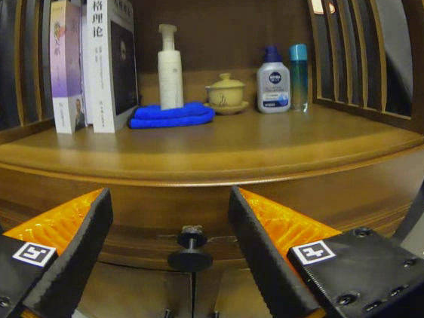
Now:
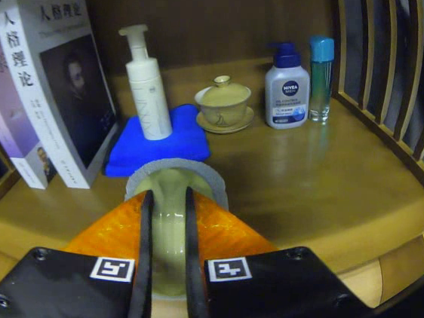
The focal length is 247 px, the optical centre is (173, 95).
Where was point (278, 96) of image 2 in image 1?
[266, 83]
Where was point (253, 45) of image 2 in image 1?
[248, 59]
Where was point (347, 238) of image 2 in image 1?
[334, 146]
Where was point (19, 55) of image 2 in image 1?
[98, 15]
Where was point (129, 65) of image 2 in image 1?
[160, 53]
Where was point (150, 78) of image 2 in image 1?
[174, 62]
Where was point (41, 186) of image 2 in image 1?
[68, 131]
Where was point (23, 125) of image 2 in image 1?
[74, 74]
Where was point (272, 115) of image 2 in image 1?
[262, 100]
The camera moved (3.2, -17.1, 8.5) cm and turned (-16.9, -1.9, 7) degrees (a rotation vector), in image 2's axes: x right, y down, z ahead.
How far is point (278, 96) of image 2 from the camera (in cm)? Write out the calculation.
In image 1: (266, 83)
Lens distortion: too large to triangulate
Depth ≈ 30.5 cm
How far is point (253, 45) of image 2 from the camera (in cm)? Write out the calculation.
In image 1: (248, 59)
Lens distortion: too large to triangulate
Depth ≈ 37.6 cm
